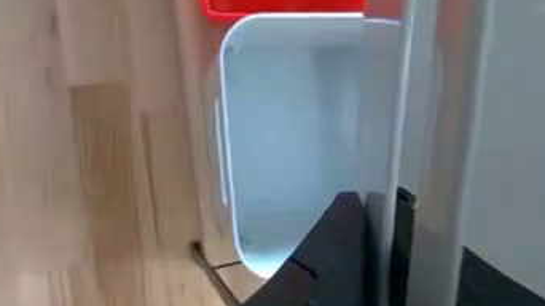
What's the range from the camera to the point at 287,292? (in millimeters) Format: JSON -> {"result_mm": 66}
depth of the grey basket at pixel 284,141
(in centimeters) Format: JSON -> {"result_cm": 36.6}
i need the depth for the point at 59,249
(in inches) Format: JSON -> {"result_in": 14.2}
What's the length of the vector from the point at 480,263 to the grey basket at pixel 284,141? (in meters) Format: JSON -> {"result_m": 0.296}
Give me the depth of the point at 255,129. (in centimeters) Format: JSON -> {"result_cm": 36.0}
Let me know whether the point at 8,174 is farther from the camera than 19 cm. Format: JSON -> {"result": true}
